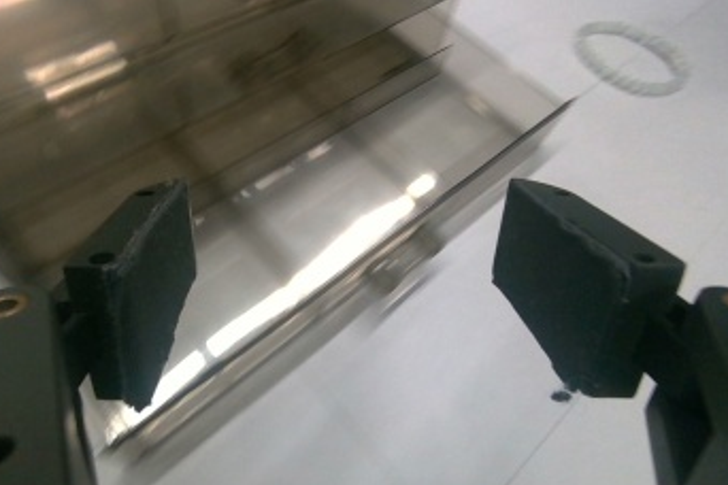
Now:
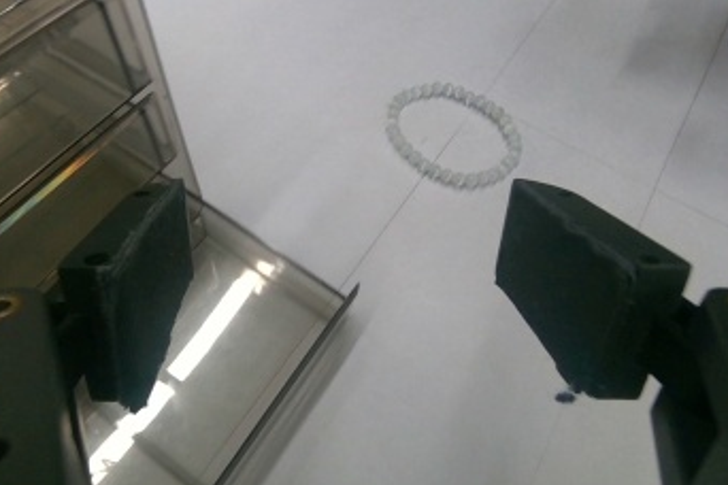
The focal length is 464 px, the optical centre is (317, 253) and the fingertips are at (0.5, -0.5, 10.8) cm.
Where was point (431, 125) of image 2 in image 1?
[612, 50]
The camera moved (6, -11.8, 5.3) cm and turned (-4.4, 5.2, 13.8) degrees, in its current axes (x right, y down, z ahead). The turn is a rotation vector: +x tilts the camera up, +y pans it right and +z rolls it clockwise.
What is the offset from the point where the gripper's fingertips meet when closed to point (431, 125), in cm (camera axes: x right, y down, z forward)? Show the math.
Same point in image 1: (612, 50)
Lens distortion: small
Corrected for the turn = (612, 50) rotated by (4.4, -5.2, -13.8) degrees = (508, -43)
Shift in y = -43 − 125 = -168 px
Pixels from centre = -43 − 253 = -296 px
Depth = (focal length × move down − pixels from centre × move ahead) ÷ shift = (464 × (-11.8) − (-296) × 5.3) ÷ (-168) = (-5475.2 − (-1568.8)) ÷ (-168) = -3906.4 ÷ (-168) = 23.3 cm
Right of the camera = (x − centre x) × depth ÷ focal length = (431 − 317) × 23.3 ÷ 464 = 5.7 cm
Down from the camera = (y − centre y) × depth ÷ focal length = (125 − 253) × 23.3 ÷ 464 = -6.4 cm
From the fingertips = (right, down, depth) − fingertips = (5.7, -6.4, 23.3) − (0.5, -0.5, 10.8) = (5.2, -5.9, 12.5) cm
If I closed now, would that point be between the fingertips? no
